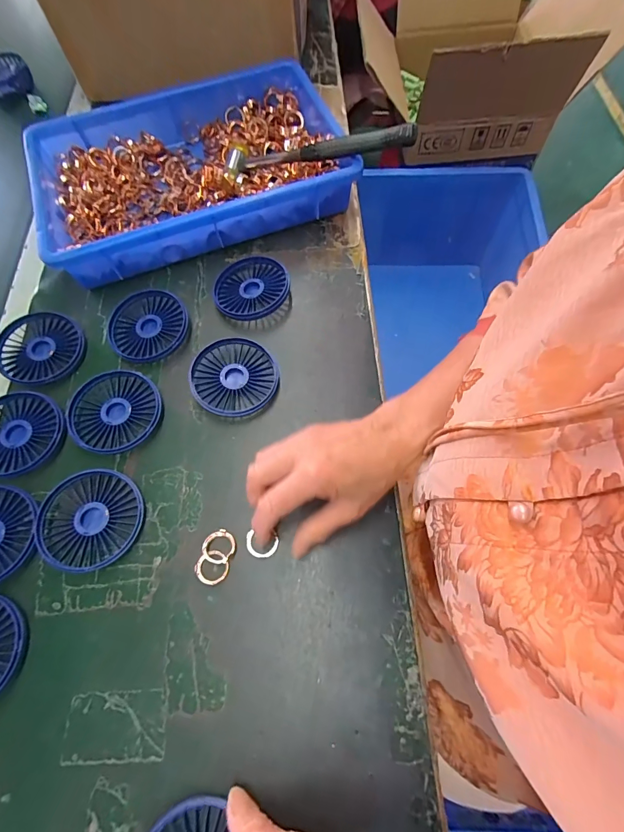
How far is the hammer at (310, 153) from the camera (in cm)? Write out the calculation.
Opposite edges: (225, 164), (416, 136)
Real size parallel to the image plane ≈ 22.8 cm
Size in the image = √((416 - 225)² + (164 - 136)²) = 193 px
Focal length ≈ 380 px
Distance from the camera = focal length · real size / size in the image = 380 · 22.8 / 193 = 44.9 cm
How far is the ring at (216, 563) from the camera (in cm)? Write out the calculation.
Opposite edges: (213, 550), (213, 586)
Real size parallel to the image plane ≈ 3.1 cm
Size in the image = 586 - 550 = 36 px
Distance from the camera = focal length · real size / size in the image = 380 · 3.1 / 36 = 32.7 cm
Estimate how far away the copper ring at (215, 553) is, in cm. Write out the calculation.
Opposite edges: (220, 528), (220, 563)
Real size parallel to the image plane ≈ 3.1 cm
Size in the image = 563 - 528 = 35 px
Distance from the camera = focal length · real size / size in the image = 380 · 3.1 / 35 = 33.7 cm
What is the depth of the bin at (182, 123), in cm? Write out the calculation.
Opposite edges: (37, 241), (361, 159)
Real size parallel to the image plane ≈ 42.3 cm
Size in the image = √((361 - 37)² + (241 - 159)²) = 334 px
Distance from the camera = focal length · real size / size in the image = 380 · 42.3 / 334 = 48.1 cm
